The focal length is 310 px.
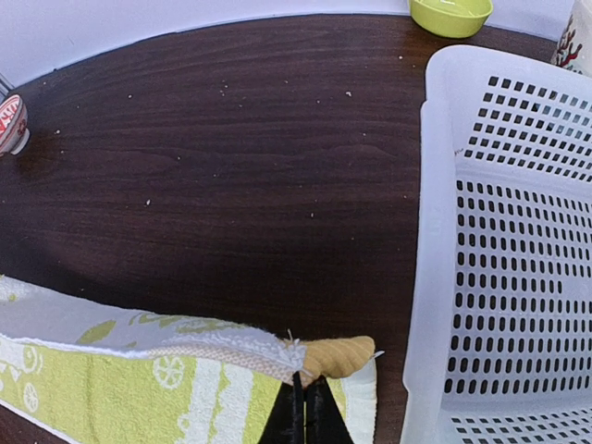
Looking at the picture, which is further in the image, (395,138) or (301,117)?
(301,117)

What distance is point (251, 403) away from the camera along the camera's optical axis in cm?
18.0

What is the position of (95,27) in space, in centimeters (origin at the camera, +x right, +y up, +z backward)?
(-35.8, 33.7, -39.4)

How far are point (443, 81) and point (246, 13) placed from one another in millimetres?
352

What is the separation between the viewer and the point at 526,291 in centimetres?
19.7

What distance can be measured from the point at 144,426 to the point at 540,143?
0.38 meters

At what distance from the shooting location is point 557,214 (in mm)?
215

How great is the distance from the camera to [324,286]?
0.752 ft

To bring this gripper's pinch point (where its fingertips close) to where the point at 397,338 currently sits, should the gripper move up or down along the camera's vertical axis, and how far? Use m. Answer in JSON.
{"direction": "down", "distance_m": 0.030}

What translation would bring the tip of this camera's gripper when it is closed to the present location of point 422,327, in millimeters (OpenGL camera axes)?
(47, 12, -21)

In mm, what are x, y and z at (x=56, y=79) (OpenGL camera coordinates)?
(-462, 267, -427)

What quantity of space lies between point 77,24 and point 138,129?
32.3 cm

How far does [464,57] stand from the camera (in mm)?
165

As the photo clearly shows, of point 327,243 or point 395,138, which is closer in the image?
point 327,243

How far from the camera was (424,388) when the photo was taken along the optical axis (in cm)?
10.5

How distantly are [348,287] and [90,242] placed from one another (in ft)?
0.84

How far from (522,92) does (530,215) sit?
0.11m

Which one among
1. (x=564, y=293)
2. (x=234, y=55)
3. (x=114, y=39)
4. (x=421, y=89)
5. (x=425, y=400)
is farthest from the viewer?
(x=114, y=39)

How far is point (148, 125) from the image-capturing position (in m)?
0.32

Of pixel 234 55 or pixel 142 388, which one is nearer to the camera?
pixel 142 388

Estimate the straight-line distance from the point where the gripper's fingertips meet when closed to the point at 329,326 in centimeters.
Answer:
12.9

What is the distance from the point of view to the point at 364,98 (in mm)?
292

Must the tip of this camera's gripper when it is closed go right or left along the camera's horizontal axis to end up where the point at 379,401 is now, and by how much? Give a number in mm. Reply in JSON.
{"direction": "right", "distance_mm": 54}

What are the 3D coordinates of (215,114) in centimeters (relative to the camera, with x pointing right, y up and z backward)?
(-8.9, 11.1, -31.0)

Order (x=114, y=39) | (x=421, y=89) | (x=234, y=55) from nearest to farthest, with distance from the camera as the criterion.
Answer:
1. (x=421, y=89)
2. (x=234, y=55)
3. (x=114, y=39)

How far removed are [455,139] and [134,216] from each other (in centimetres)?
29.4

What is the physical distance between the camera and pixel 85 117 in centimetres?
35.3
